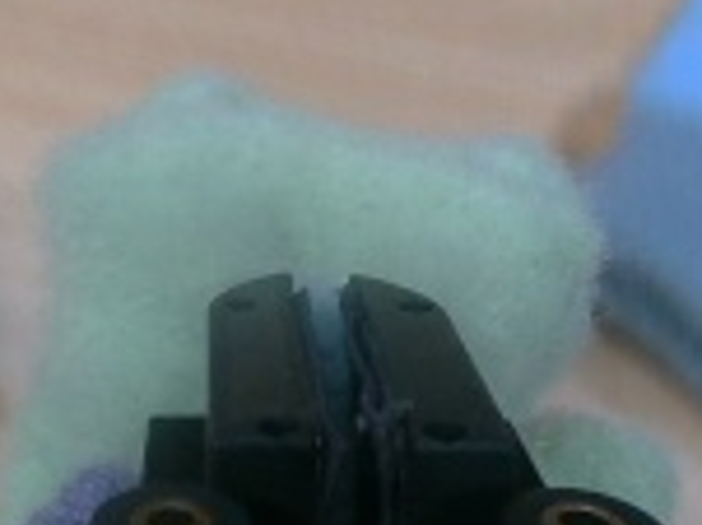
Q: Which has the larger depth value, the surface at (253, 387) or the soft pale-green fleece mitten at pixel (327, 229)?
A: The soft pale-green fleece mitten at pixel (327, 229) is further away.
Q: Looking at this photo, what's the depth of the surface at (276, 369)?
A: About 8.6cm from the camera.
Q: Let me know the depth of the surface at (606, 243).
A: Maybe 16.5cm.
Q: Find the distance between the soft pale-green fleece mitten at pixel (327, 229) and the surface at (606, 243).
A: About 6.9cm.
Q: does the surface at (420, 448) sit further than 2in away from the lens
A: yes
